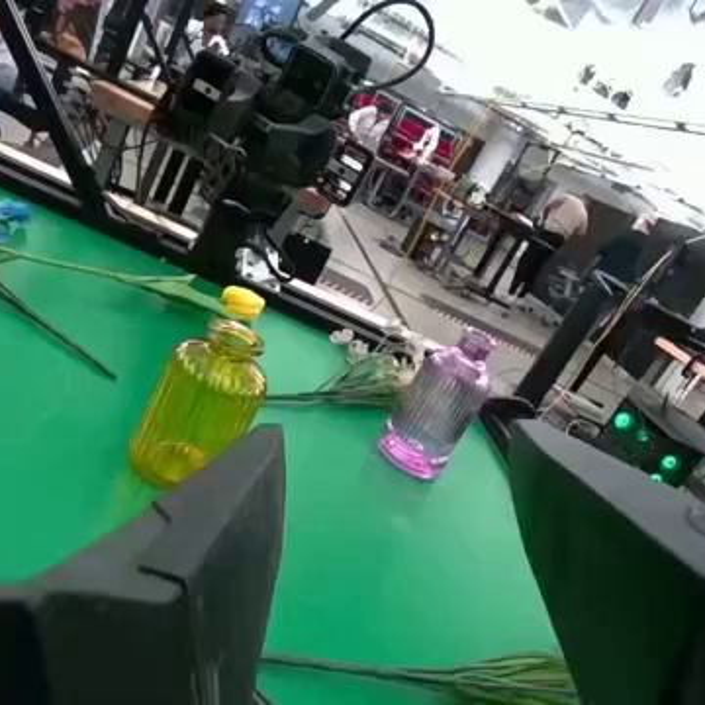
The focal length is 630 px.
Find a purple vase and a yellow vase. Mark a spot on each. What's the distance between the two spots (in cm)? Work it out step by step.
Purple vase: at (443, 398), depth ≈ 52.7 cm
Yellow vase: at (204, 402), depth ≈ 36.0 cm
Gap across the image ≈ 16.7 cm
Depth gap = 52.7 − 36.0 = 16.7 cm
Straight-line distance = √(gap across the image² + depth gap²) = √(16.7² + 16.7²) = 23.6 cm
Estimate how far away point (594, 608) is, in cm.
7.8
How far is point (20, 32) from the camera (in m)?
0.624
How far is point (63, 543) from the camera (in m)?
0.296
